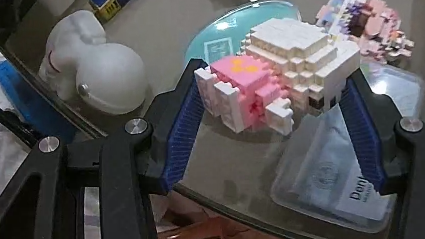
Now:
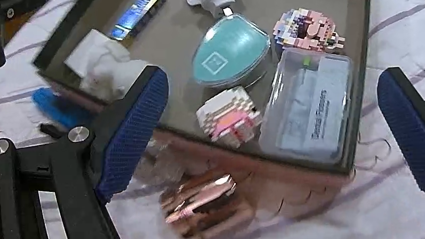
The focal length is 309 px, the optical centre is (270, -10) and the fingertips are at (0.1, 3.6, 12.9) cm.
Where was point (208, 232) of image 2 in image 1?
out of view
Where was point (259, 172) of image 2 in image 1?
[270, 232]
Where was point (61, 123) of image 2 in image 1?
[20, 112]
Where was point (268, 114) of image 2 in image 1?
[291, 150]
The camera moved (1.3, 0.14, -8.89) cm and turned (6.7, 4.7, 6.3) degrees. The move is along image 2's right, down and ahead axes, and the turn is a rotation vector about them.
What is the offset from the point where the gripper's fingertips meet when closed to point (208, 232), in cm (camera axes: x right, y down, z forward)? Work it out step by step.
In image 1: out of view, so can't triangulate
Estimated depth: about 15.2 cm
Right of the camera: about -4.0 cm
Down from the camera: about 15.8 cm
Offset = (right, down, depth) - fingertips = (-4.0, 15.8, 15.2) - (0.1, 3.6, 12.9) = (-4.1, 12.2, 2.3) cm
Between the fingers? no
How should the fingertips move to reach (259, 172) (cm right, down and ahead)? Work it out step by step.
In image 1: (270, 232)
Lens distortion: too large to triangulate
Estimated depth: about 18.9 cm
Right of the camera: about -0.7 cm
Down from the camera: about 12.7 cm
Offset = (right, down, depth) - fingertips = (-0.7, 12.7, 18.9) - (0.1, 3.6, 12.9) = (-0.8, 9.1, 6.0) cm
Between the fingers? no
